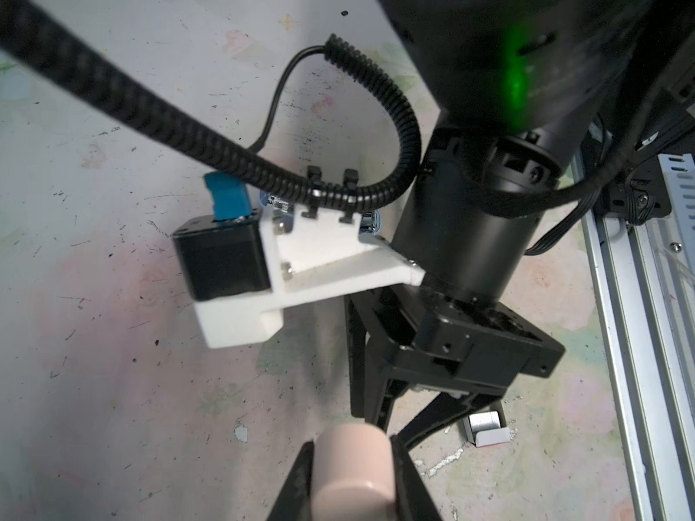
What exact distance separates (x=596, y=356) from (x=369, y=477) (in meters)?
0.280

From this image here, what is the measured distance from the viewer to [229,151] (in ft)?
0.311

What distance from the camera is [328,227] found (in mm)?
126

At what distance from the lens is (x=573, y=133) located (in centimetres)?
10.8

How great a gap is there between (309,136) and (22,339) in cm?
30.1

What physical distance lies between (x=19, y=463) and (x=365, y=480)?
0.306 metres

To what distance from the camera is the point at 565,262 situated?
275 mm

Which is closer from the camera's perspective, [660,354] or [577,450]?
[577,450]

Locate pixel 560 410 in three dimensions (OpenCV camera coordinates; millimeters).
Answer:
(176, 116, 231)

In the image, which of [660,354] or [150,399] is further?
[660,354]

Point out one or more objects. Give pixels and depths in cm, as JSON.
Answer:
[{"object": "stapler", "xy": [350, 474], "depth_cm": 6.5}]

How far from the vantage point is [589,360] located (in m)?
0.245

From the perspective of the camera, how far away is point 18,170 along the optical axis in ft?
0.964

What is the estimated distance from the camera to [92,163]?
0.978 ft

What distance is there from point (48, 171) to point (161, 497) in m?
0.302

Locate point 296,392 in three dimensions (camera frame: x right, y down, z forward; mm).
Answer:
(-41, 101, 231)

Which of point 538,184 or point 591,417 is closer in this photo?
point 538,184

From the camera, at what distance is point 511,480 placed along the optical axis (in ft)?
0.698
